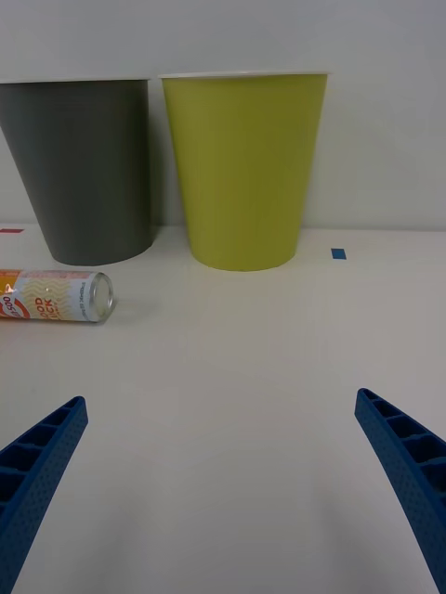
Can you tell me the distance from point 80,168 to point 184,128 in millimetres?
135

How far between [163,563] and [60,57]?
0.63 metres

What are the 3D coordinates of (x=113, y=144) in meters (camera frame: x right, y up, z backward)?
(-0.131, 0.187, -0.441)

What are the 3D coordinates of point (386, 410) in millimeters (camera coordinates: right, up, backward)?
(62, -42, -135)

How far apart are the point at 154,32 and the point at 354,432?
0.56 meters

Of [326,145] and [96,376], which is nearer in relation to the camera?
[96,376]

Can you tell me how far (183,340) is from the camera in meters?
0.36

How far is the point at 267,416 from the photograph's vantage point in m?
0.28

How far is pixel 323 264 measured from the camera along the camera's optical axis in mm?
506

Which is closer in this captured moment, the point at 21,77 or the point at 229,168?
the point at 229,168

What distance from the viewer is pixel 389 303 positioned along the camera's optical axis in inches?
16.38

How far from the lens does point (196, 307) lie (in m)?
0.42

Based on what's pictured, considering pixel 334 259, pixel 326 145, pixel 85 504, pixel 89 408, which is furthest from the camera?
pixel 326 145

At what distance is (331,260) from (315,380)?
0.816 feet

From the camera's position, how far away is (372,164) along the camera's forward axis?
1.857 feet

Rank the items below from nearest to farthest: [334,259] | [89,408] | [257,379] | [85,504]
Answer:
[85,504] < [89,408] < [257,379] < [334,259]

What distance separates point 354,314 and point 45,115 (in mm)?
400

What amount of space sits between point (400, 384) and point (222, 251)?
10.54 inches

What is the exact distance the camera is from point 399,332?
0.37 meters

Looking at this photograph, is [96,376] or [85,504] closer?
[85,504]

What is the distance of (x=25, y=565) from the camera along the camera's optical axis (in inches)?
7.71

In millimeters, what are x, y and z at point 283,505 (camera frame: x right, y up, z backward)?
(38, -127, -220)

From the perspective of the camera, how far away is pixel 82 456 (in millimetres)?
253
